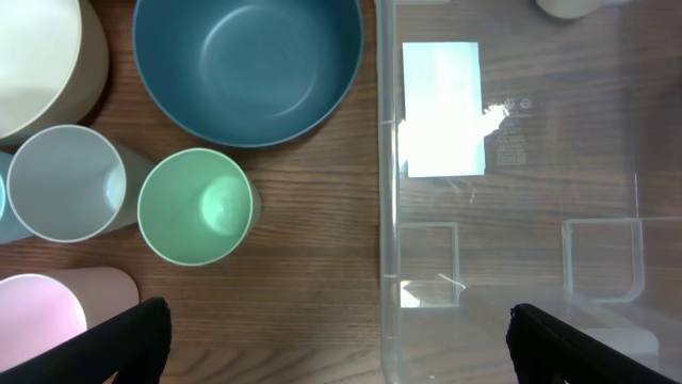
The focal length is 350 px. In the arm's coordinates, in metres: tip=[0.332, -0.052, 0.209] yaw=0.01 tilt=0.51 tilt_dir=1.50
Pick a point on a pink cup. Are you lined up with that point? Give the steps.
Pink cup: pixel (55, 303)
Where the gripper would land: (331, 242)
Offset right in the image ~ -0.221 m
Offset up in the image ~ -0.048 m
Image right, in the arm's axes = (cos(yaw), sin(yaw)) = (cos(0.01), sin(0.01)) = (1.000, 0.010)
Image up, in the arm's axes = (-sin(yaw), cos(yaw)) = (-0.010, 1.000)
Move = offset right * image right + offset up * image up = -0.221 * (1.000, 0.010) + (-0.048) * (-0.010, 1.000) = (-0.221, -0.050) m
Target = tip + move = (0.332, -0.052) + (-0.221, -0.050) = (0.111, -0.102) m
Distance to move = sqrt((-0.221)**2 + (-0.050)**2) = 0.227 m
Lined up (within 0.02 m)? 0.227 >= 0.02, so no
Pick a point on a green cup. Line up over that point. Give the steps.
Green cup: pixel (199, 201)
Where the gripper would land: (331, 242)
Offset right in the image ~ -0.115 m
Offset up in the image ~ 0.036 m
Image right, in the arm's axes = (cos(yaw), sin(yaw)) = (cos(0.01), sin(0.01)) = (1.000, 0.010)
Image up, in the arm's axes = (-sin(yaw), cos(yaw)) = (-0.010, 1.000)
Move = offset right * image right + offset up * image up = -0.115 * (1.000, 0.010) + 0.036 * (-0.010, 1.000) = (-0.115, 0.035) m
Target = tip + move = (0.332, -0.052) + (-0.115, 0.035) = (0.217, -0.017) m
Distance to move = sqrt((-0.115)**2 + 0.035**2) = 0.120 m
Lined up before moving (within 0.02 m)? 0.120 >= 0.02, so no
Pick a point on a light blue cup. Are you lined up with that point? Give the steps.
Light blue cup: pixel (13, 229)
Where the gripper would land: (331, 242)
Offset right in the image ~ -0.221 m
Offset up in the image ~ 0.013 m
Image right, in the arm's axes = (cos(yaw), sin(yaw)) = (cos(0.01), sin(0.01)) = (1.000, 0.010)
Image up, in the arm's axes = (-sin(yaw), cos(yaw)) = (-0.010, 1.000)
Move = offset right * image right + offset up * image up = -0.221 * (1.000, 0.010) + 0.013 * (-0.010, 1.000) = (-0.221, 0.011) m
Target = tip + move = (0.332, -0.052) + (-0.221, 0.011) = (0.111, -0.041) m
Distance to move = sqrt((-0.221)**2 + 0.011**2) = 0.221 m
Lined up (within 0.02 m)? 0.221 >= 0.02, so no
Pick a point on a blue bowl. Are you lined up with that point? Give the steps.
Blue bowl: pixel (249, 62)
Where the gripper would land: (331, 242)
Offset right in the image ~ -0.075 m
Offset up in the image ~ 0.163 m
Image right, in the arm's axes = (cos(yaw), sin(yaw)) = (cos(0.01), sin(0.01)) = (1.000, 0.010)
Image up, in the arm's axes = (-sin(yaw), cos(yaw)) = (-0.010, 1.000)
Move = offset right * image right + offset up * image up = -0.075 * (1.000, 0.010) + 0.163 * (-0.010, 1.000) = (-0.077, 0.162) m
Target = tip + move = (0.332, -0.052) + (-0.077, 0.162) = (0.255, 0.110) m
Distance to move = sqrt((-0.077)**2 + 0.162**2) = 0.179 m
Lined up (within 0.02 m)? 0.179 >= 0.02, so no
